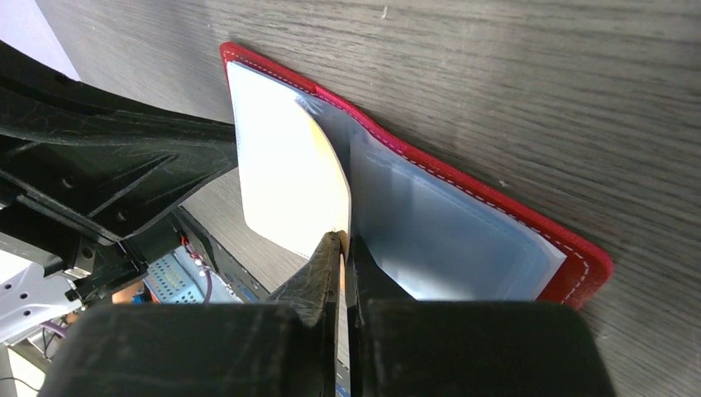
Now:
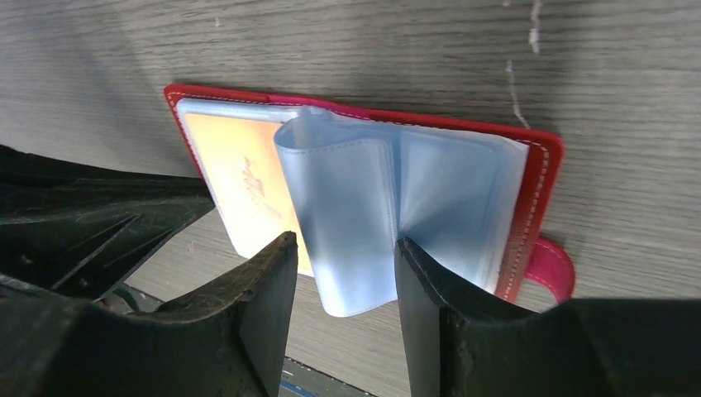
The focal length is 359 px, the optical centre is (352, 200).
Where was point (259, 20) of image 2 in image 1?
[451, 24]
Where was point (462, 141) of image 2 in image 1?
moved
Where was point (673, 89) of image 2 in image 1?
out of view
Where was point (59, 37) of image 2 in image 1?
out of view
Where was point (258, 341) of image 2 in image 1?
on the gripper
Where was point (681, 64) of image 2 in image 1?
out of view
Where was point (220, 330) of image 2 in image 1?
on the gripper
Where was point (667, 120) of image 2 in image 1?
out of view
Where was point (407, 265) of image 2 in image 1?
on the gripper
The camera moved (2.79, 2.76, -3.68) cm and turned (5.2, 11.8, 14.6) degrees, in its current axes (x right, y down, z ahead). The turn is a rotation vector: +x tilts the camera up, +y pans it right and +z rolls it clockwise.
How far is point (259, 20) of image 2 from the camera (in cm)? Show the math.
Match in image 1: (451, 24)
Lens distortion: small
With the camera's turn undone = (451, 24) rotated by (-5.2, -11.8, -14.6) degrees = (333, 57)
Disparity in x = 333 - 259 = 74 px
Pixels from centre = 333 - 352 = -19 px
Depth = (focal length * move right - pixels from centre * move ahead) / disparity = (359 * 2.79 - (-19) * (-3.68)) / 74 = (1001.61 - 69.92) / 74 = 931.69 / 74 = 12.6 cm
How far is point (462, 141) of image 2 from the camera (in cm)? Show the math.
Match in image 1: it moved, so can't triangulate
Depth by eye: about 11.0 cm
